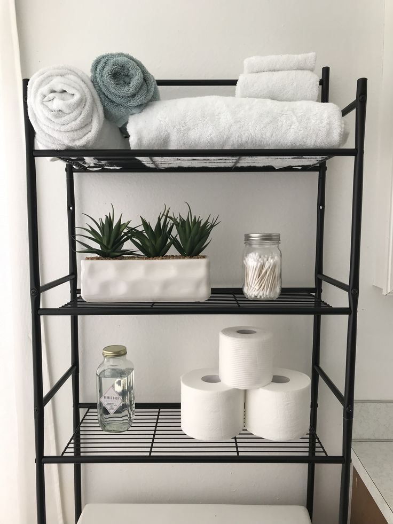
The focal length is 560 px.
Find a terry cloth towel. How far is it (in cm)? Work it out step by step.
Position in the image: (236, 125)
Opposite edges: (127, 126), (343, 125)
Size in the image = sqrt((343 - 127)^2 + (126 - 125)^2) = 216 px
True size: about 36.4 cm
Depth = focal length * true size / size in the image = 560 * 36.4 / 216 = 94.4 cm
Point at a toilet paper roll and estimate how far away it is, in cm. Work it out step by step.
Position in the image: (210, 406)
Opposite edges: (190, 371), (229, 438)
Size in the image = sqrt((229 - 190)^2 + (438 - 371)^2) = 78 px
True size: about 14.2 cm
Depth = focal length * true size / size in the image = 560 * 14.2 / 78 = 101.9 cm
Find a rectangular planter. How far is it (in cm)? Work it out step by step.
Position in the image: (146, 280)
Opposite edges: (80, 281), (209, 280)
Size in the image = sqrt((209 - 80)^2 + (281 - 280)^2) = 129 px
True size: about 22.7 cm
Depth = focal length * true size / size in the image = 560 * 22.7 / 129 = 98.5 cm
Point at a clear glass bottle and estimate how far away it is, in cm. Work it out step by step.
Position in the image: (115, 390)
Opposite edges: (115, 345), (115, 432)
Size in the image = 432 - 345 = 87 px
True size: about 17.0 cm
Depth = focal length * true size / size in the image = 560 * 17.0 / 87 = 109.4 cm
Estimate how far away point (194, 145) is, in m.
0.960
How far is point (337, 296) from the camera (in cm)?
120.2
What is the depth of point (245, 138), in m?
0.948
